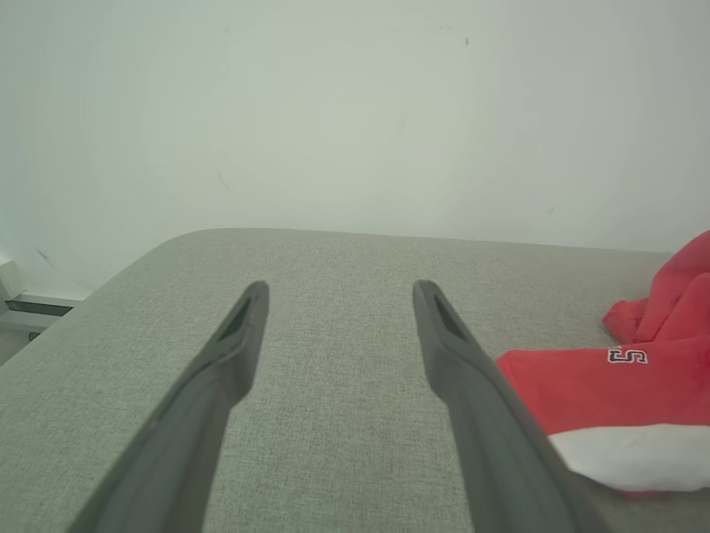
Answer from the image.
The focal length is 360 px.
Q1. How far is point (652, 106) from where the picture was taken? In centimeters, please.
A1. 57.6 cm.

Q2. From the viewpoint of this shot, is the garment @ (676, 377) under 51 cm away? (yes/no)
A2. Yes.

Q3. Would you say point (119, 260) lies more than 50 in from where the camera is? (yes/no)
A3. No.

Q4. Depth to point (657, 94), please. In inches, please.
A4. 22.4 in.

